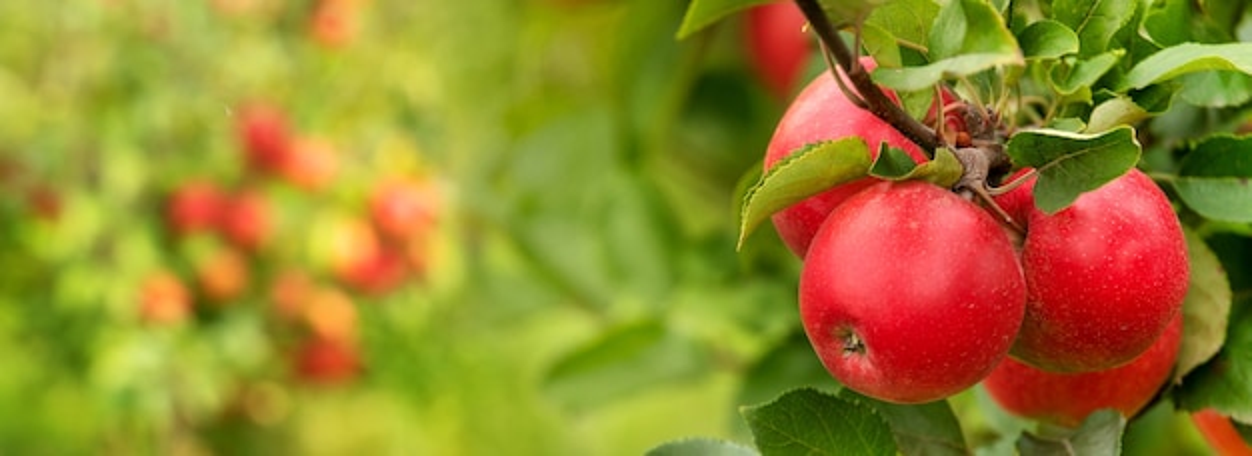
What width must the gripper clear to close on the ripe red apple at (911,293)?
1) 0.16 m
2) 0.07 m
3) 0.05 m
4) 0.11 m
2)
From this vantage point, how far off is the ripe red apple at (911,293)?
1) 0.40 m
2) 2.98 m
3) 0.78 m
4) 1.53 m
3)
